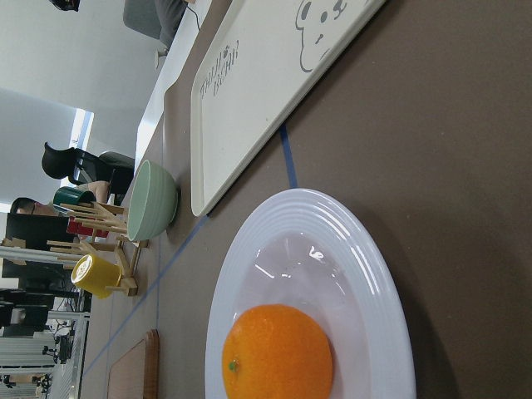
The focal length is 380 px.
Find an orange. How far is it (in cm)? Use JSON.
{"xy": [276, 357], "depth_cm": 22.4}
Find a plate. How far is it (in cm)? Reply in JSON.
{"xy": [302, 253], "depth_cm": 27.0}
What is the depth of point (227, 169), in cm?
45.8
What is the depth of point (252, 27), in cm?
47.3
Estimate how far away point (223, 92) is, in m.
0.524
